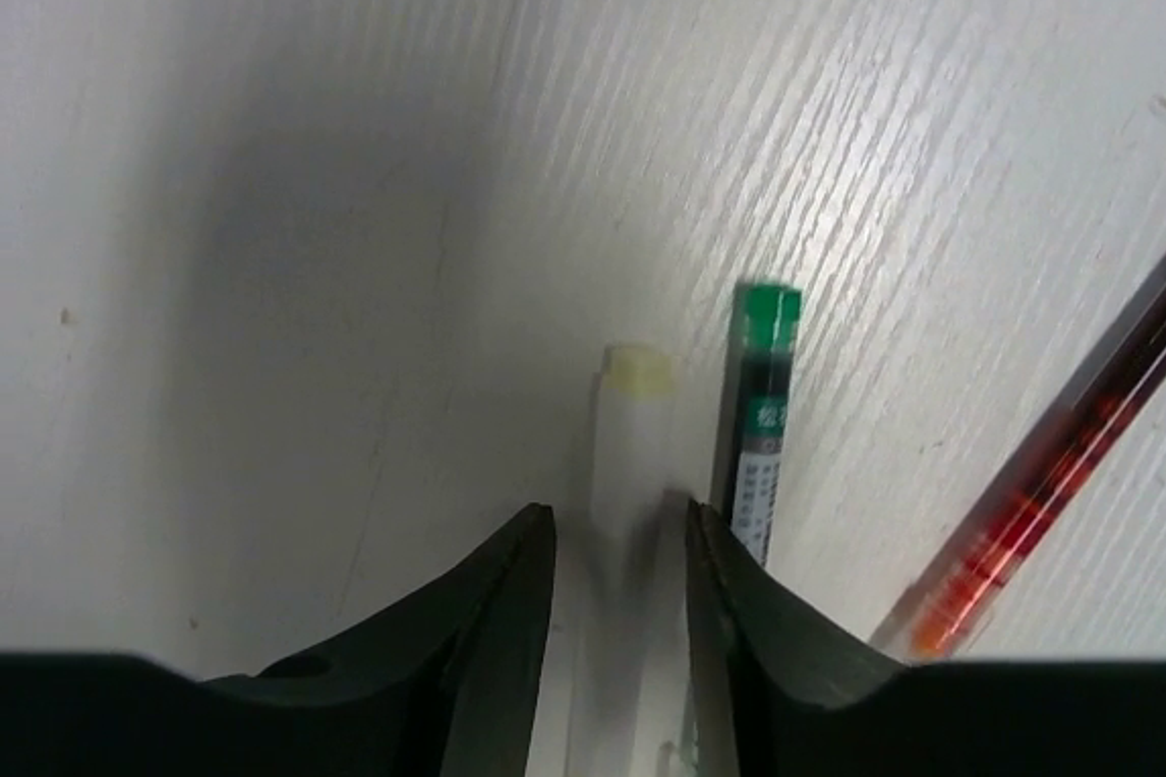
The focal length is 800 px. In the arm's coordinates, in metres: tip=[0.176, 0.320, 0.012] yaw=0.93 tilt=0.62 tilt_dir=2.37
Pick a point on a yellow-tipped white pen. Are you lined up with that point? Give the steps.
Yellow-tipped white pen: at (623, 452)
Going straight down, the gripper lands at: (618, 519)
Error right in the image ~ 0.001 m
Error up in the image ~ 0.013 m
Image right, in the arm's axes = (cos(yaw), sin(yaw)) = (cos(0.93), sin(0.93)) = (0.598, 0.802)
Image up, in the arm's axes = (-sin(yaw), cos(yaw)) = (-0.802, 0.598)
Move = error right * image right + error up * image up = 0.001 * (0.598, 0.802) + 0.013 * (-0.802, 0.598) = (-0.010, 0.009) m
Target = tip + move = (0.176, 0.320) + (-0.010, 0.009) = (0.166, 0.329) m
Length of the move = sqrt((-0.010)**2 + 0.009**2) = 0.013 m
Lined up (within 0.02 m)? 0.013 < 0.02, so yes
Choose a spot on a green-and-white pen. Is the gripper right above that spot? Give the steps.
Green-and-white pen: at (760, 422)
Going straight down, the gripper lands at: (618, 519)
Error right in the image ~ 0.024 m
Error up in the image ~ 0.021 m
Image right, in the arm's axes = (cos(yaw), sin(yaw)) = (cos(0.93), sin(0.93)) = (0.598, 0.802)
Image up, in the arm's axes = (-sin(yaw), cos(yaw)) = (-0.802, 0.598)
Move = error right * image right + error up * image up = 0.024 * (0.598, 0.802) + 0.021 * (-0.802, 0.598) = (-0.002, 0.032) m
Target = tip + move = (0.176, 0.320) + (-0.002, 0.032) = (0.174, 0.352) m
Length of the move = sqrt((-0.002)**2 + 0.032**2) = 0.032 m
Lined up (within 0.02 m)? 0.032 >= 0.02, so no
